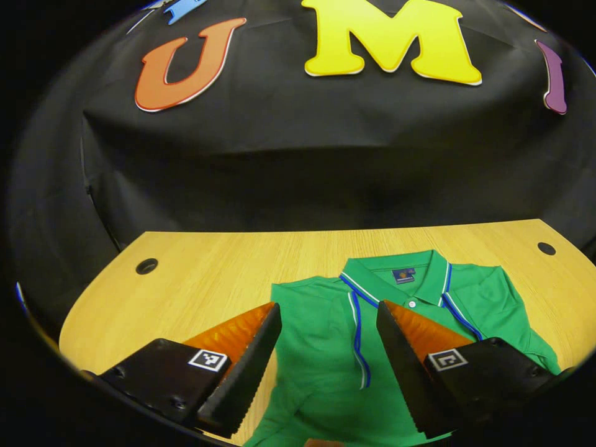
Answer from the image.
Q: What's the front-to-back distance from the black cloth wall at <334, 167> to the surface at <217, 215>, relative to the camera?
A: 107mm
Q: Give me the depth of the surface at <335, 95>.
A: 273mm
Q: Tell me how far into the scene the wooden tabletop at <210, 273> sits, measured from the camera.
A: 312mm
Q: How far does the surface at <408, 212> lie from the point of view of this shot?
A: 361mm
